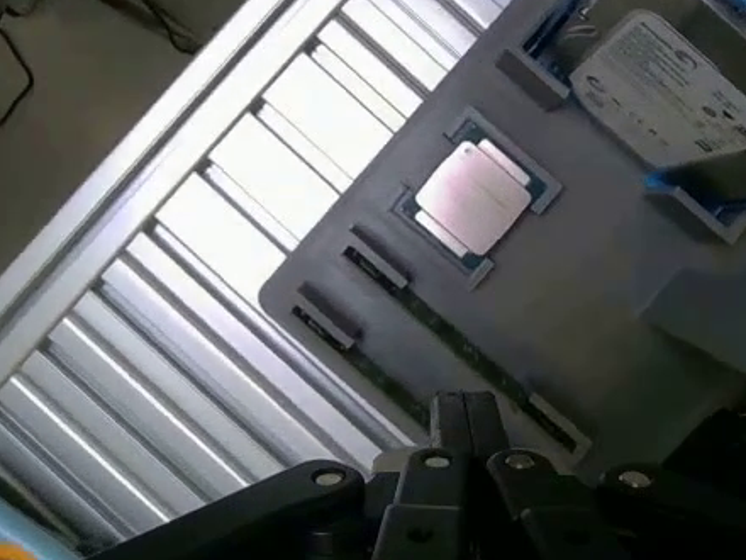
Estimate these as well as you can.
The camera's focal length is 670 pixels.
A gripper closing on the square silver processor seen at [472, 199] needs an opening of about 4.9 centimetres.
